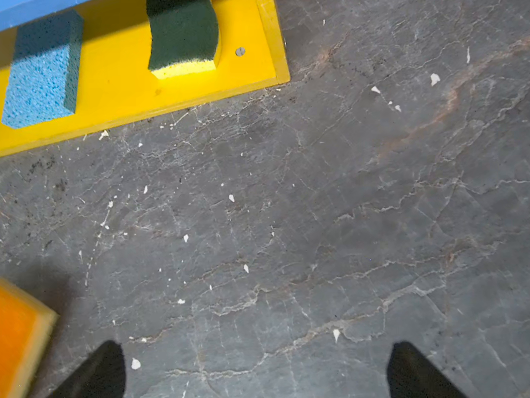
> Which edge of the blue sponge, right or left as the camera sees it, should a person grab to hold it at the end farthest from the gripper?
Left
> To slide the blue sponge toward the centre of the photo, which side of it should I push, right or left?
Left
